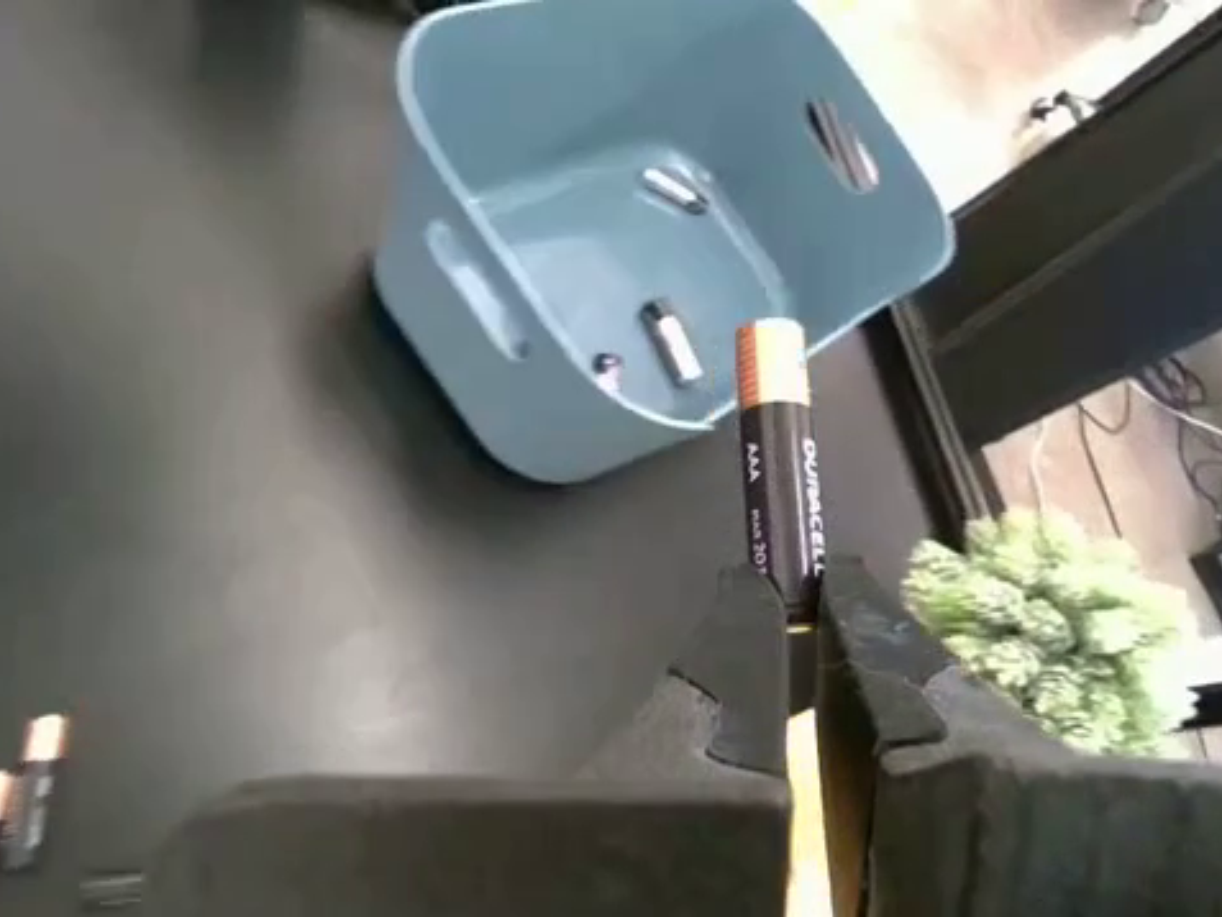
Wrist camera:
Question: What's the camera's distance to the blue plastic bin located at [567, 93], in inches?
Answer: About 16.7 in.

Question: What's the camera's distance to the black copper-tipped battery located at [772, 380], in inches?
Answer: About 4.6 in.

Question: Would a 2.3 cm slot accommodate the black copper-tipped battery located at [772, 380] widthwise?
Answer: Yes.

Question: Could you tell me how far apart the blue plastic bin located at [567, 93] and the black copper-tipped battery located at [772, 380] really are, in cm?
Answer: About 36.2 cm.

